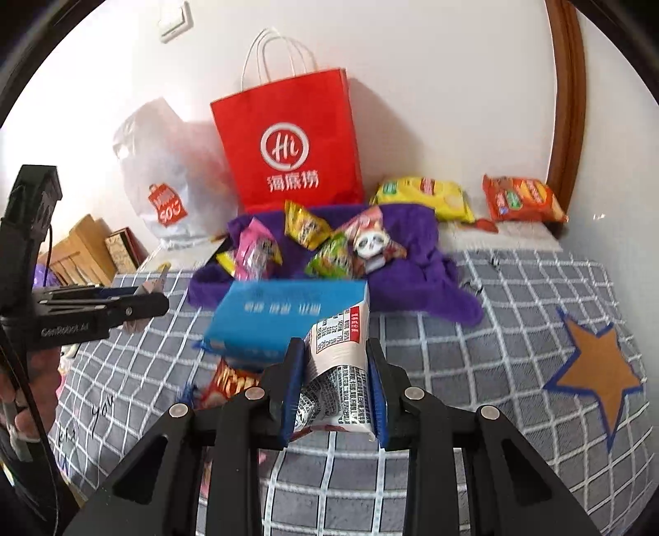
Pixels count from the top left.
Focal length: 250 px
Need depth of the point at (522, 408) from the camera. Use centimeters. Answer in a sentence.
The depth is 16.2 cm.
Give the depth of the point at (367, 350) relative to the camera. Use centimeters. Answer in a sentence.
The camera is 10.4 cm from the point at (367, 350).
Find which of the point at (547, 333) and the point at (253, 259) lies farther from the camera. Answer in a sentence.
It would be the point at (253, 259).
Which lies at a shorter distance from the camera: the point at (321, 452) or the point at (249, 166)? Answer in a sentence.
The point at (321, 452) is nearer the lens.
